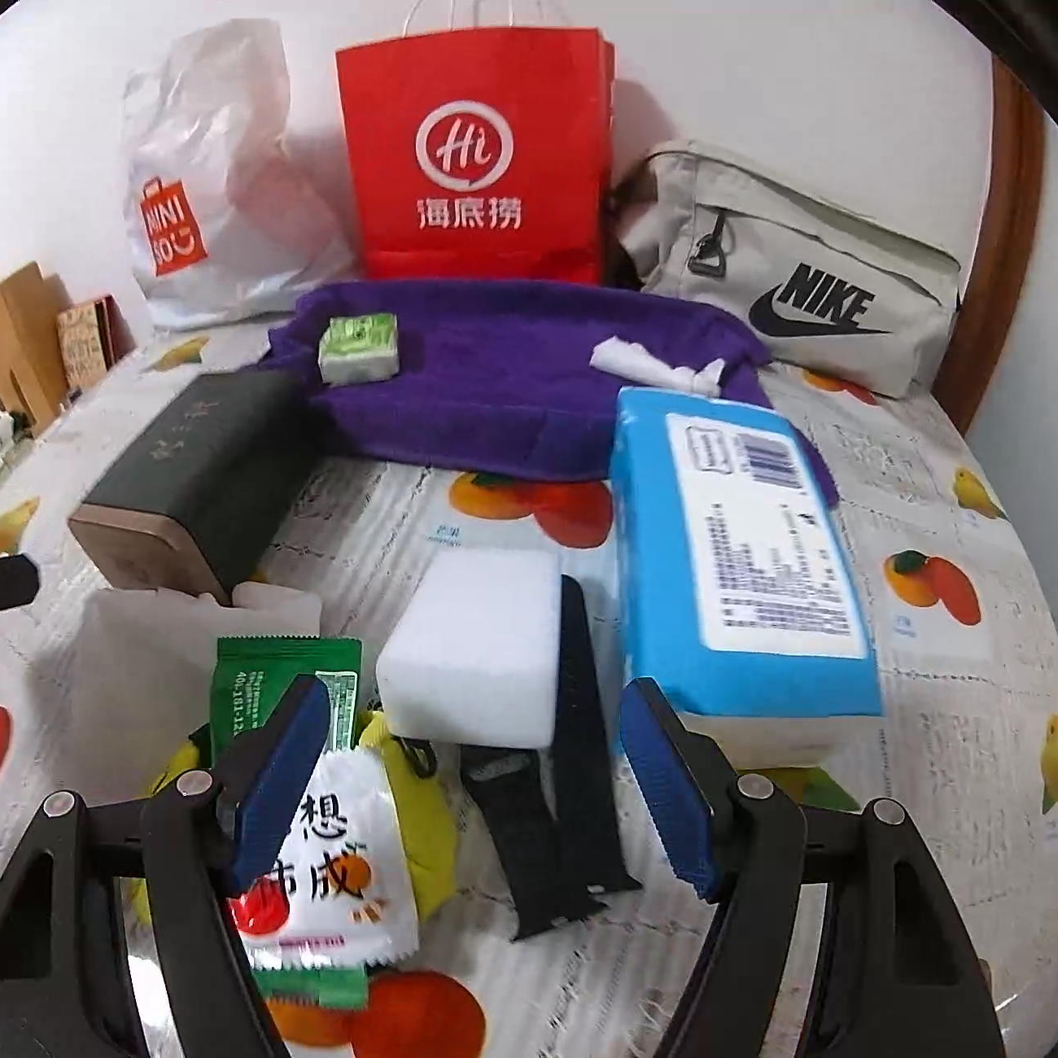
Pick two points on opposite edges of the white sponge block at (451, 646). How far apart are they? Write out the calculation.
Physical size ≈ 4.6 cm
Endpoints: (387, 643), (557, 651)
Size in the image = √((557 - 387)² + (651 - 643)²) = 170 px
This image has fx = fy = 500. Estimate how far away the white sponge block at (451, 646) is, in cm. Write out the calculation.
Distance from the camera = focal length × physical size / size in the image = 500 × 4.6 / 170 = 13.5 cm
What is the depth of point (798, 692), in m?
0.119
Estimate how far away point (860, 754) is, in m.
0.151
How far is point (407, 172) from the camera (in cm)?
34.5
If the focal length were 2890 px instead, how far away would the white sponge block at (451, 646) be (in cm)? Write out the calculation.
Distance from the camera = focal length × physical size / size in the image = 2890 × 4.6 / 170 = 78.2 cm
